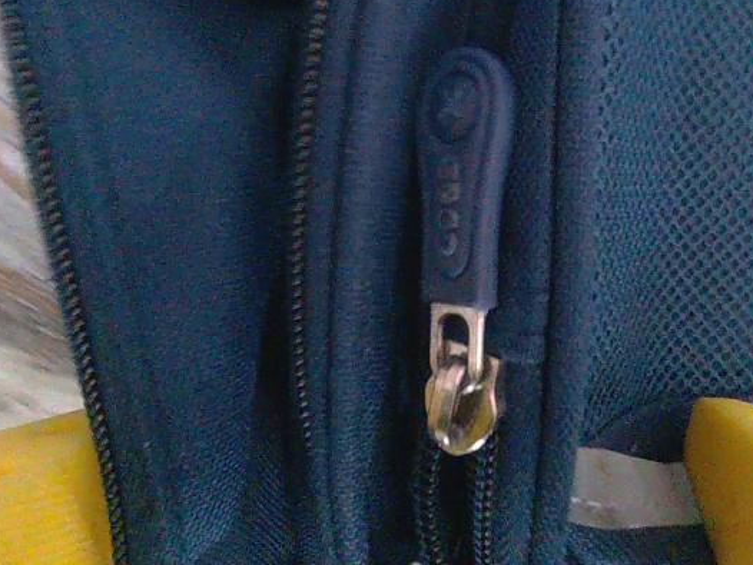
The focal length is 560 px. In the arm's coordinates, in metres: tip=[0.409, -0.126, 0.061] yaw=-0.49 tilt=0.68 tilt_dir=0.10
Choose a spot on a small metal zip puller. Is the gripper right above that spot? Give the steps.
Small metal zip puller: pixel (468, 100)
Where the gripper would land: (421, 433)
Offset right in the image: about -0.005 m (measured parallel to the ground, though from here the point appears right of the landing spot)
Offset up in the image: about 0.053 m
Image right, in the arm's axes = (cos(yaw), sin(yaw)) = (cos(-0.49), sin(-0.49)) = (0.882, -0.471)
Image up, in the arm's axes = (-sin(yaw), cos(yaw)) = (0.471, 0.882)
Move = offset right * image right + offset up * image up = -0.005 * (0.882, -0.471) + 0.053 * (0.471, 0.882) = (0.021, 0.049) m
New position = tip + move = (0.409, -0.126) + (0.021, 0.049) = (0.430, -0.077) m
Distance to move = sqrt(0.021^2 + 0.049^2) = 0.053 m
Lined up (within 0.02 m)? 0.053 >= 0.02, so no
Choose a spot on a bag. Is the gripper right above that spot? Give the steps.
Bag: pixel (526, 125)
Where the gripper would land: (421, 433)
Offset right in the image: about 0.002 m
Offset up in the image: about 0.050 m
Image right, in the arm's axes = (cos(yaw), sin(yaw)) = (cos(-0.49), sin(-0.49)) = (0.882, -0.471)
Image up, in the arm's axes = (-sin(yaw), cos(yaw)) = (0.471, 0.882)
Move = offset right * image right + offset up * image up = 0.002 * (0.882, -0.471) + 0.050 * (0.471, 0.882) = (0.025, 0.043) m
New position = tip + move = (0.409, -0.126) + (0.025, 0.043) = (0.434, -0.083) m
Distance to move = sqrt(0.025^2 + 0.043^2) = 0.050 m
Lined up (within 0.02 m)? 0.050 >= 0.02, so no
